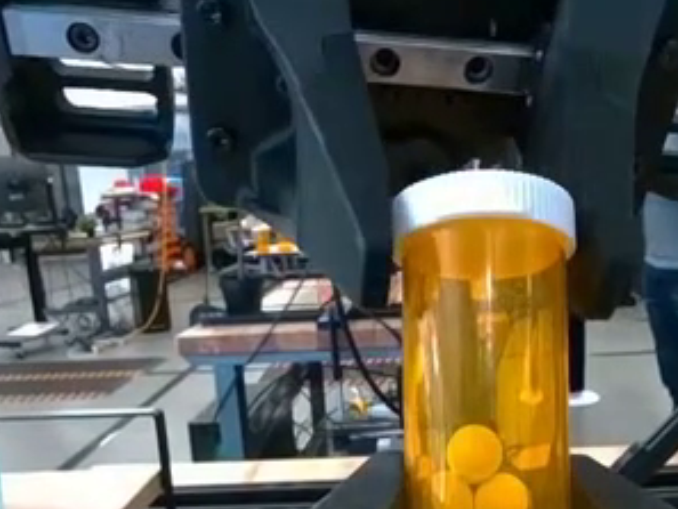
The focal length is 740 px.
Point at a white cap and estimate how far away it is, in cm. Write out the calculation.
Position in the image: (501, 195)
Opposite edges: (393, 202), (573, 214)
Size in pixels = √((573 - 393)² + (214 - 202)²) = 180 px
Real size ≈ 2.5 cm
Distance from the camera = focal length × real size / size in pixels = 740 × 2.5 / 180 = 10.3 cm
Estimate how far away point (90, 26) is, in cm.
16.0
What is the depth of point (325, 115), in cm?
11.0
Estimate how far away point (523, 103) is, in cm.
15.6
